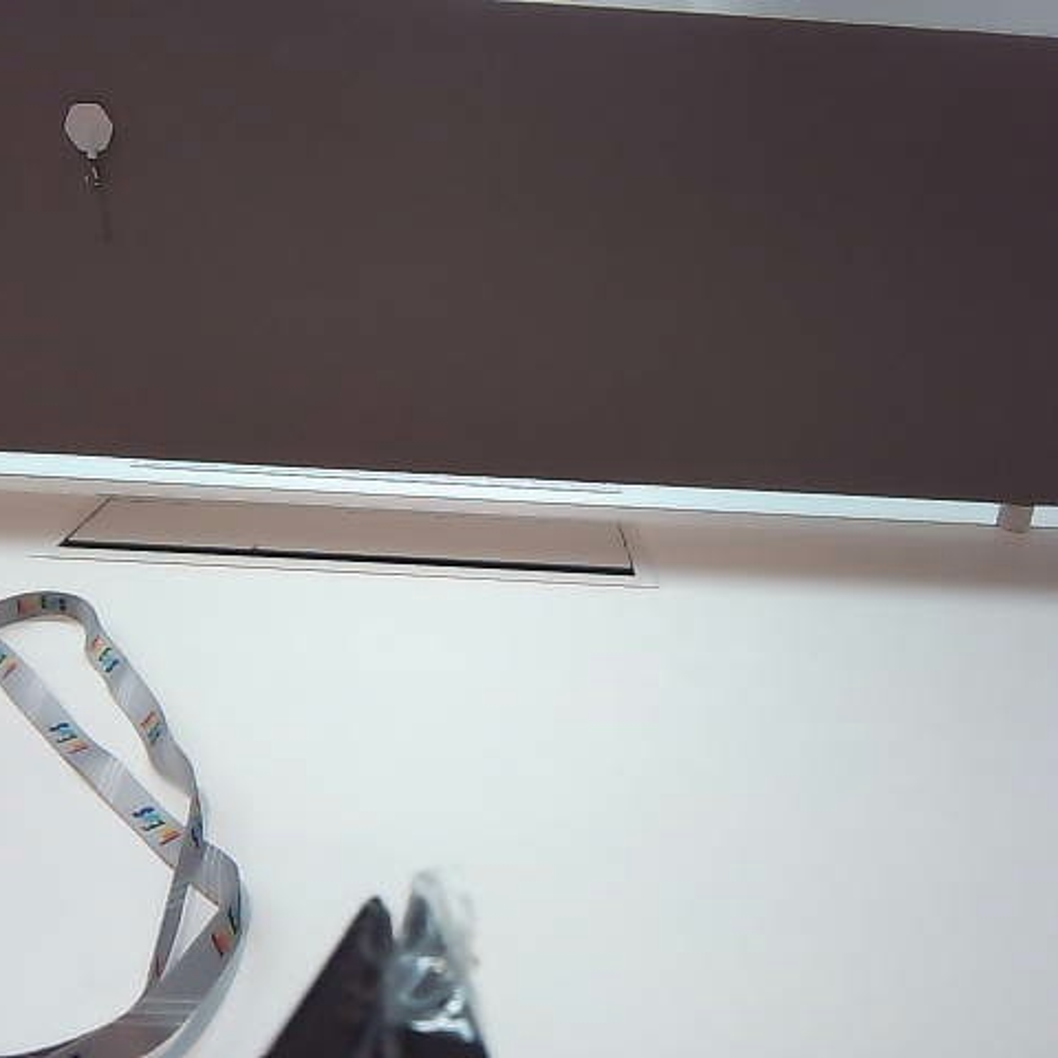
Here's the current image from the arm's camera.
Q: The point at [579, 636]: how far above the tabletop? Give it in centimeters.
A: 0.0 cm.
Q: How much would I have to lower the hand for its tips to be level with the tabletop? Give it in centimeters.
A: 18.6 cm.
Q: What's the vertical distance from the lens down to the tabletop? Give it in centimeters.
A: 25.5 cm.
